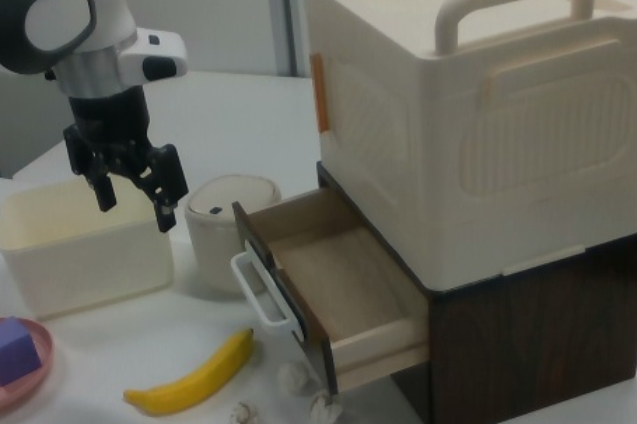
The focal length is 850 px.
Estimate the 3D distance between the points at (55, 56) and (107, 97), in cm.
12.3
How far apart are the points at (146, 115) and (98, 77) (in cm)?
7.9
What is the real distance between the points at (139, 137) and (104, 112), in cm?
4.8
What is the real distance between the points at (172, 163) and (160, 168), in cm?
1.7
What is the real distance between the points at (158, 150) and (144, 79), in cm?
7.5
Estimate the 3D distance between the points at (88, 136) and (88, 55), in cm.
9.3
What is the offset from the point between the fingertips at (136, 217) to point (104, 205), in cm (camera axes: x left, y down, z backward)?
3.9, -1.5, -1.4
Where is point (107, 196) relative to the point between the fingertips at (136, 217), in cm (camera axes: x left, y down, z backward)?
3.6, -2.5, -1.4
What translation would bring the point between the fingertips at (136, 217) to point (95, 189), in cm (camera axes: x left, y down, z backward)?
4.5, -3.1, 0.4
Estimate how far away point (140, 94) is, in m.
0.85
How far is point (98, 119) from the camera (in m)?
0.84
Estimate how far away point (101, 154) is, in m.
0.89
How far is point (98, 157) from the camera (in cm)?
89.6
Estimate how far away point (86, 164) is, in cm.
95.4
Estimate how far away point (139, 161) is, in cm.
87.4
